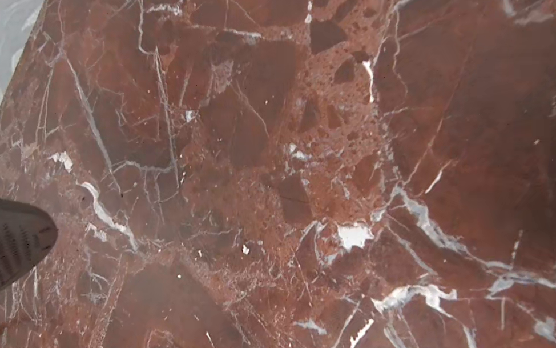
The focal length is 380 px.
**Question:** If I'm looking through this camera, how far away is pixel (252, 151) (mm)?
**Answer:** 282 mm

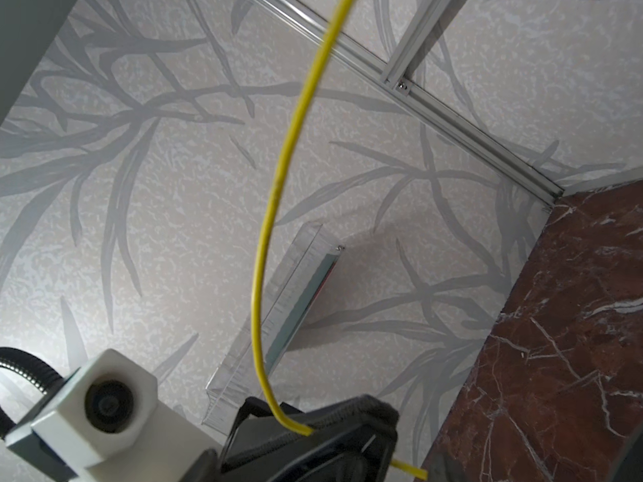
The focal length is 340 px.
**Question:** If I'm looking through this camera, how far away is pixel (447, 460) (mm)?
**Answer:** 82 mm

